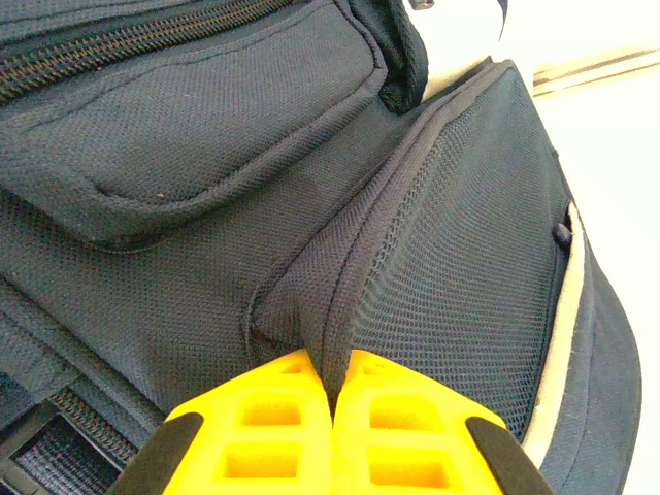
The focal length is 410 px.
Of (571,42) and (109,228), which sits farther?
(571,42)

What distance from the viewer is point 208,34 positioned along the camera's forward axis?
116 mm

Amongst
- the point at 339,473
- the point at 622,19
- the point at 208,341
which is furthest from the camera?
the point at 622,19

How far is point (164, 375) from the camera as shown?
0.306 feet

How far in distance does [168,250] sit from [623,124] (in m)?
0.705

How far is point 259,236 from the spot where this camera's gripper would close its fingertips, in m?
0.041

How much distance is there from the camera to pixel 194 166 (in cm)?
9.8

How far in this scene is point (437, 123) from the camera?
140 mm

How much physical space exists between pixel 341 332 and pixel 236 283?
36 millimetres

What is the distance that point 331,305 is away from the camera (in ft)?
0.273

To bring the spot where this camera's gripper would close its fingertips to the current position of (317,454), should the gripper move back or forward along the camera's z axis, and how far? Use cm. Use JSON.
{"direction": "back", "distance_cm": 4.1}

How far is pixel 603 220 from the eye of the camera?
1.930 feet

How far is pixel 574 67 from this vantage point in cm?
62.3

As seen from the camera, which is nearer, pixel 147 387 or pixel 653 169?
pixel 147 387

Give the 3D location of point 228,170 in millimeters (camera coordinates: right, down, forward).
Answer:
(-26, -19, 104)

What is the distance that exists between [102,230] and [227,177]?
0.032 meters

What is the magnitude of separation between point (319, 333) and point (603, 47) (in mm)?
715

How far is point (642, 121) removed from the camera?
0.573 meters

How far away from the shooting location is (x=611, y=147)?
595 mm

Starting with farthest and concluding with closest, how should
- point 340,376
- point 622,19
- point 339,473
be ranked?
point 622,19 > point 340,376 > point 339,473

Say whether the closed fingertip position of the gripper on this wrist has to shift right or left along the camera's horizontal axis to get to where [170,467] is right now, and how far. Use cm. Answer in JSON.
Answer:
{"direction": "left", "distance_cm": 2.1}

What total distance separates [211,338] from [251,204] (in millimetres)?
37

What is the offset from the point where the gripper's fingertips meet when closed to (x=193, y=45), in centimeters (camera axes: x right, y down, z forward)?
(-3.9, -8.6, 1.8)

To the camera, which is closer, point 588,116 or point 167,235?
point 167,235

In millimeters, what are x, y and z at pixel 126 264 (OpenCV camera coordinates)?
(-47, 4, 93)

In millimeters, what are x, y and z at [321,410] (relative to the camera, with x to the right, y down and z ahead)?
(-1, 27, 65)

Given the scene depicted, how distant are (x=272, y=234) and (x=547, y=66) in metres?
0.705
